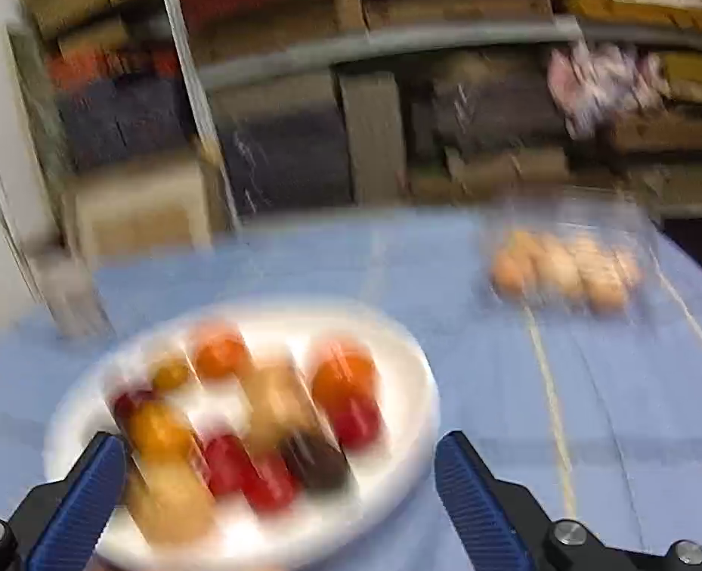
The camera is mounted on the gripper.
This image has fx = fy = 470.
Which is closer: the surface at (652, 526), the surface at (123, 100)?
It looks like the surface at (652, 526) is nearer.
In this picture, how far from the camera is the surface at (108, 280) (cm)? Round it.
About 63 centimeters.
Find the depth of the surface at (227, 7). Use cm. Round it.
It's 109 centimeters away.
Between the surface at (520, 407) and the surface at (173, 154), what's closest to the camera?
Pretty sure it's the surface at (520, 407).
What distance separates the surface at (419, 376) from the camera (cm)? Round it.
Maybe 28 centimeters.
The surface at (520, 407) is how far from the surface at (173, 154) (cm)? Round it.
My estimate is 134 centimeters.
